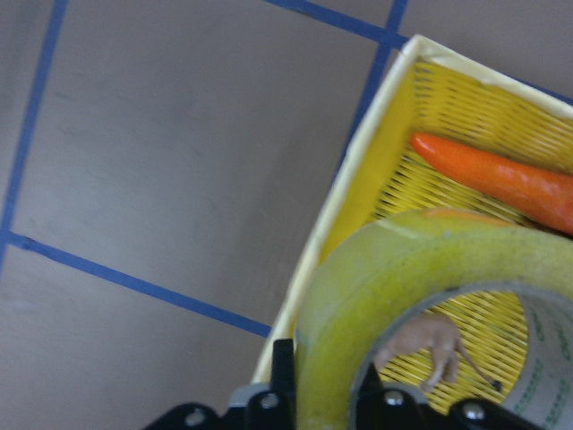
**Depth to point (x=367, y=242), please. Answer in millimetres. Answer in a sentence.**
The camera sees point (x=367, y=242) at a depth of 133 millimetres.

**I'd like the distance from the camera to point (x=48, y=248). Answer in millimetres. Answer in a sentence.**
Point (x=48, y=248) sits 327 millimetres from the camera.

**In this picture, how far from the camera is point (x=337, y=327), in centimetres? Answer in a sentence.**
The distance between the lens and point (x=337, y=327) is 11.2 centimetres.

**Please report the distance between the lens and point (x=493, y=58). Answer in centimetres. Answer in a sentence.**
Looking through the camera, point (x=493, y=58) is about 29.9 centimetres away.

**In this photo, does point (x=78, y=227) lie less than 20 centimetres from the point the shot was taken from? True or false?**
false

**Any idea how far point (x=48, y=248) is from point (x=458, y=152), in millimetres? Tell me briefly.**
Straight-line distance, point (x=48, y=248) to point (x=458, y=152): 313 millimetres.

